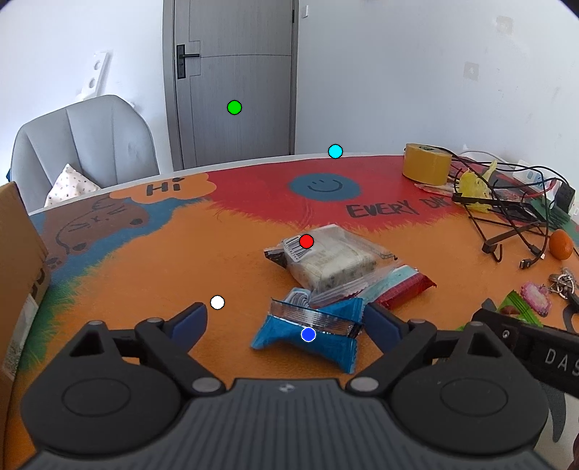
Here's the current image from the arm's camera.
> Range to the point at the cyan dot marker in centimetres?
136.1
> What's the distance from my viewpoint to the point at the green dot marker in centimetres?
158.1
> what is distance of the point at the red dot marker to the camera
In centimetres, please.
18.7
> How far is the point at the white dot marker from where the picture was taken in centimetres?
17.9
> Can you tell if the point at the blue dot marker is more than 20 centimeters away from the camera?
no
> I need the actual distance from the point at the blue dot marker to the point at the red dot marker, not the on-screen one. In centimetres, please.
7.2
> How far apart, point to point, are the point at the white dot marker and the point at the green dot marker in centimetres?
170.2
